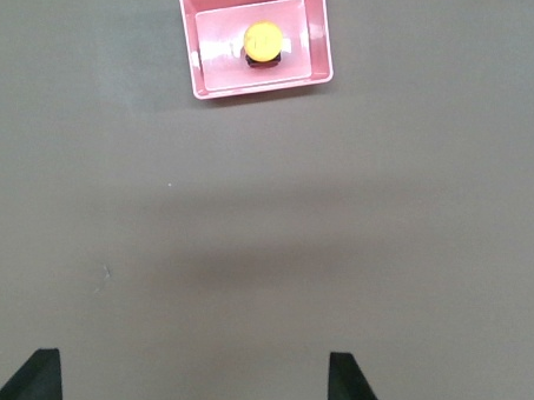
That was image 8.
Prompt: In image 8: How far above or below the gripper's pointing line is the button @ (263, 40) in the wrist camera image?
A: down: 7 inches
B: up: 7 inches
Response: B

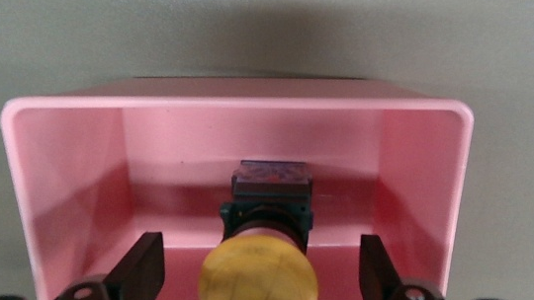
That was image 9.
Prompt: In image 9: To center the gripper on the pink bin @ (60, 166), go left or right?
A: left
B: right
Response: A

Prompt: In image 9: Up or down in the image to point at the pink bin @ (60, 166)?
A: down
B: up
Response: B

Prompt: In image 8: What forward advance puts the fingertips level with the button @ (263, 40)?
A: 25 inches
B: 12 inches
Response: B

